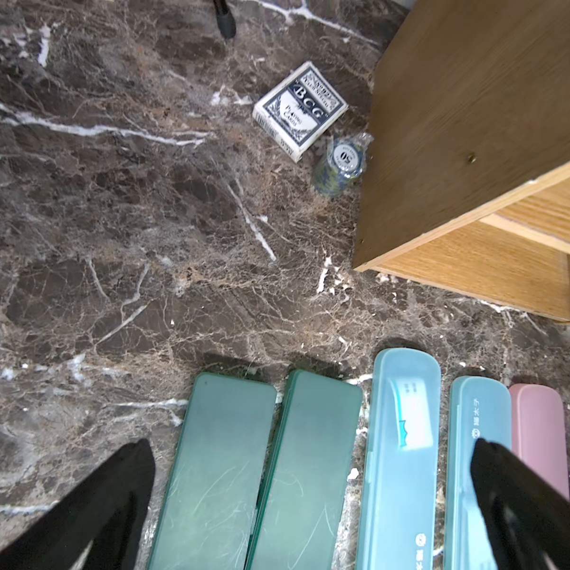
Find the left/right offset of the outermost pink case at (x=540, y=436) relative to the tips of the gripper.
25.3 centimetres right
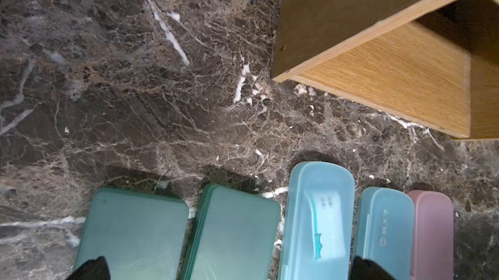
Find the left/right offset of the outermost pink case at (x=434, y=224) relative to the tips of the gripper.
24.7 centimetres right
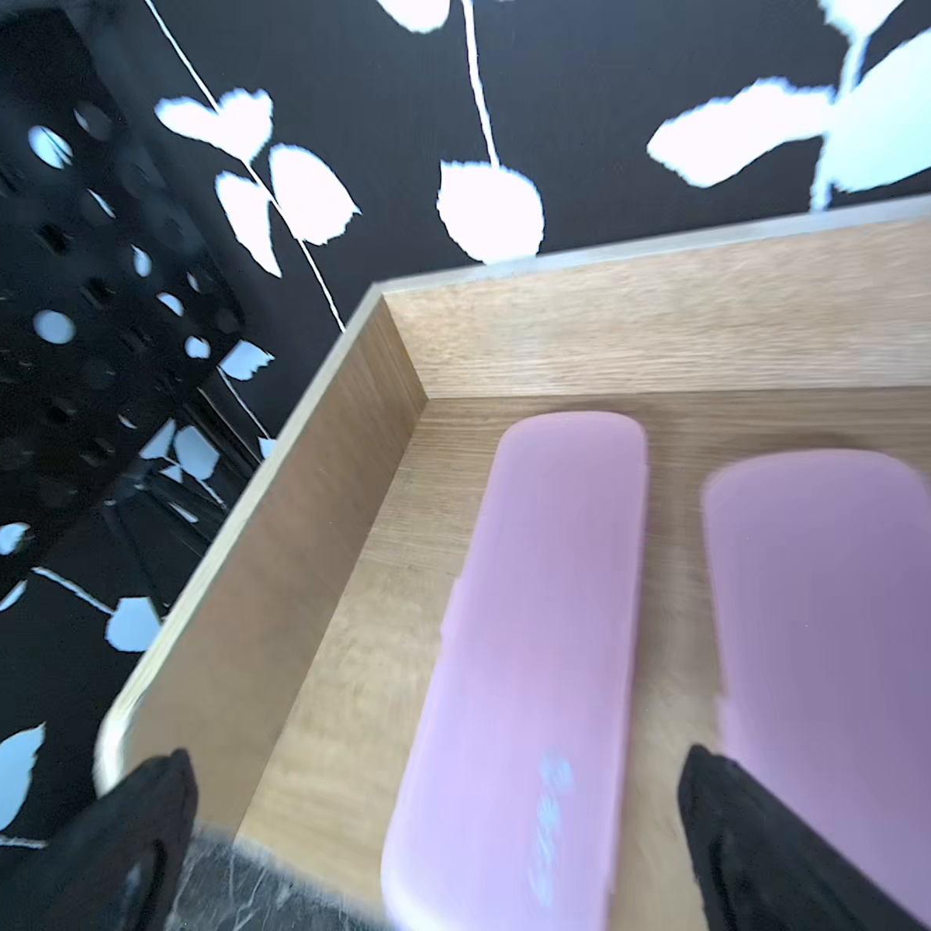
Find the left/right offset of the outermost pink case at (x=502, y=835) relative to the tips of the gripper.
2.5 centimetres right
